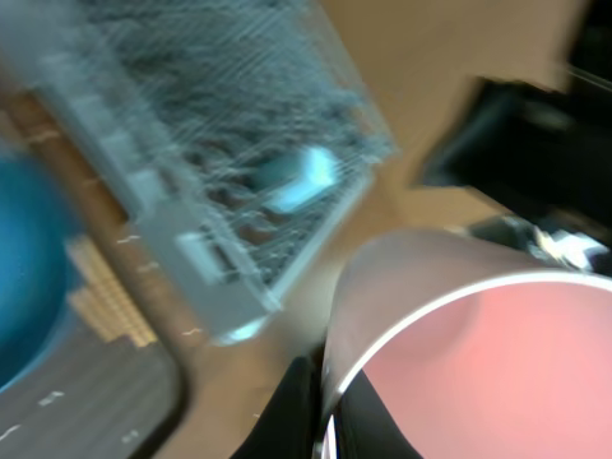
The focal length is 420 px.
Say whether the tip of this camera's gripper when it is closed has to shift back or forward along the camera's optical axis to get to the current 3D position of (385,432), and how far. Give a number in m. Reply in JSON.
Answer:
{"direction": "back", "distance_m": 0.035}

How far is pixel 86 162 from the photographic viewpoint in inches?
16.19

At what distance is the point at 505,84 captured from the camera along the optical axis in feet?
0.760

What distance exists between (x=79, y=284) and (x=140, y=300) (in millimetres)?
57

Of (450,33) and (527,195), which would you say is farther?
(450,33)

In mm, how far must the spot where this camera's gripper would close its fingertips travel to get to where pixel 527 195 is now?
195

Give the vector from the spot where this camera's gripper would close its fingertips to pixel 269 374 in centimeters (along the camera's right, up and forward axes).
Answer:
(-4.7, -14.1, 40.8)

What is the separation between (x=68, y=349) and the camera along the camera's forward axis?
1.131ft

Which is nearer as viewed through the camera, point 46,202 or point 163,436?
point 46,202

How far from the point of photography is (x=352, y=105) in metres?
0.773

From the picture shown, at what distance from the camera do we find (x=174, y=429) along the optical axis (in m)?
0.387

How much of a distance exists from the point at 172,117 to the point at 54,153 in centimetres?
14.7

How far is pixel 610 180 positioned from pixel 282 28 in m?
0.645

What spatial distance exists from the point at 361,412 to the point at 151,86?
0.504 metres

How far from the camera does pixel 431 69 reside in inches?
32.34

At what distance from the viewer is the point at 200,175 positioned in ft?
1.661

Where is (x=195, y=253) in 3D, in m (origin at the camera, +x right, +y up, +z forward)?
(-0.107, -0.023, 0.410)

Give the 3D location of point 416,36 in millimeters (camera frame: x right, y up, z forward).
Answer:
(218, 381, 805)

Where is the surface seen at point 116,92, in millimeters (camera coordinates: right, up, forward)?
(-164, 119, 366)

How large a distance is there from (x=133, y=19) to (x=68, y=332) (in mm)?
367

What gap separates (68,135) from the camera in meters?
0.407

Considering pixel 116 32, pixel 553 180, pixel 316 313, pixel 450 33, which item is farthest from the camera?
pixel 450 33

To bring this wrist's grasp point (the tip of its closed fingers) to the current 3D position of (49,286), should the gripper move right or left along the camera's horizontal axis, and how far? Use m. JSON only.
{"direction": "left", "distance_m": 0.200}

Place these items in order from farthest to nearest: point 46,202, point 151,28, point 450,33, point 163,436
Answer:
1. point 450,33
2. point 151,28
3. point 163,436
4. point 46,202

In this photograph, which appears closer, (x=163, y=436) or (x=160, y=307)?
(x=163, y=436)

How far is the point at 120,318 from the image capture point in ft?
1.265

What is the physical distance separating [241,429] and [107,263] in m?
0.223
